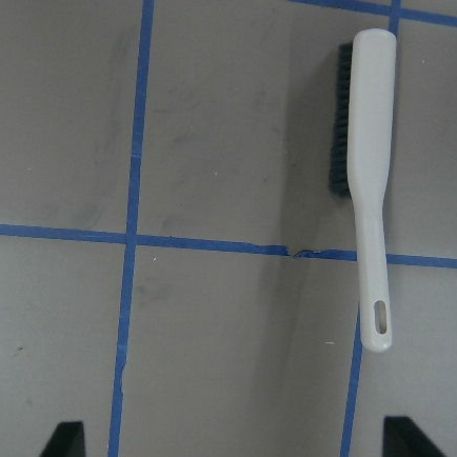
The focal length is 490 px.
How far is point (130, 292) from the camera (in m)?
0.46
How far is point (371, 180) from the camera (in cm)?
42.6
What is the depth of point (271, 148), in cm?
46.5
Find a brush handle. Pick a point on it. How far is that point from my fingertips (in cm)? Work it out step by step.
Where the fingertips would meet: at (231, 430), depth ≈ 16.0 cm
Brush handle: at (374, 47), depth ≈ 41.7 cm
Forward = object depth - fingertip depth = 41.7 - 16.0 = 25.7 cm
Right of the fingertips ≈ 14.2 cm
Down from the fingertips ≈ -23.4 cm
Distance = √(forward² + right² + down²) = √(25.7² + 14.2² + (-23.4)²) = 37.5 cm
